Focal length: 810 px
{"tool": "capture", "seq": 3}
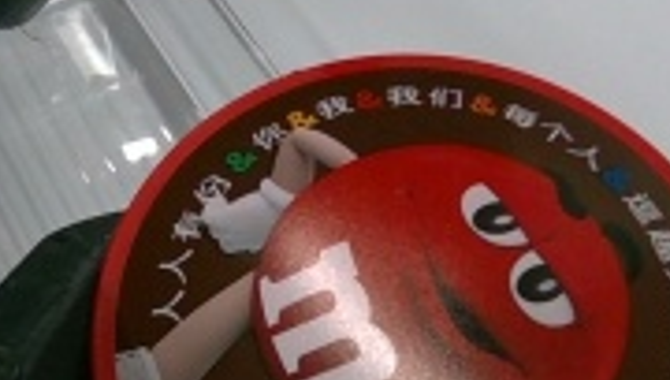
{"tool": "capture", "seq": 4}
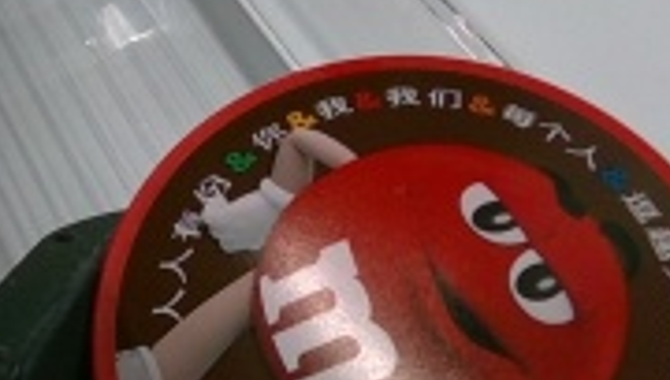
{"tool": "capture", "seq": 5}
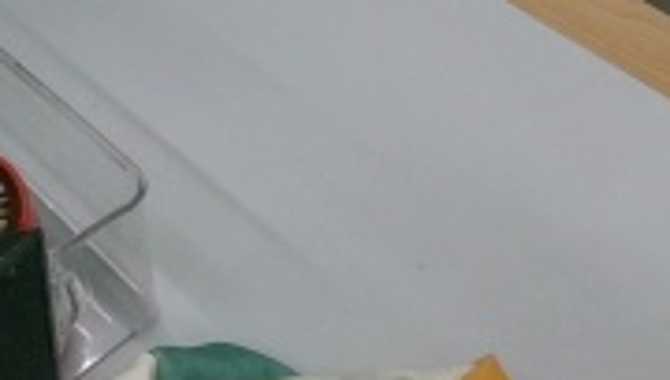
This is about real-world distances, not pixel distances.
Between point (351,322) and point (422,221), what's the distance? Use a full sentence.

A straight line from point (351,322) to point (422,221) would be 61 millimeters long.

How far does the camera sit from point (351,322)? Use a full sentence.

The depth of point (351,322) is 315 millimeters.

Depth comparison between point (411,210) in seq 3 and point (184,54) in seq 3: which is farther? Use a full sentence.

Of point (411,210) in seq 3 and point (184,54) in seq 3, the one with the larger depth is point (184,54) in seq 3.

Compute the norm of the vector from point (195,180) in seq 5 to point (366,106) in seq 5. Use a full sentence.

Taking depth into account, point (195,180) in seq 5 and point (366,106) in seq 5 are 93 millimeters apart.

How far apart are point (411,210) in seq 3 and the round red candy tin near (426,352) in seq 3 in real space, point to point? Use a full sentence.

The real-world distance between point (411,210) in seq 3 and the round red candy tin near (426,352) in seq 3 is approximately 13 millimeters.

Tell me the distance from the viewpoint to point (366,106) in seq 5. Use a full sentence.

The distance between the lens and point (366,106) in seq 5 is 393 millimeters.

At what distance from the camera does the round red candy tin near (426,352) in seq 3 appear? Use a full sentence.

Looking through the camera, the round red candy tin near (426,352) in seq 3 is about 65 millimeters away.

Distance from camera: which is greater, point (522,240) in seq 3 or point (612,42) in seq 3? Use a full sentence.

Between point (522,240) in seq 3 and point (612,42) in seq 3, the one lying at greater depth is point (612,42) in seq 3.

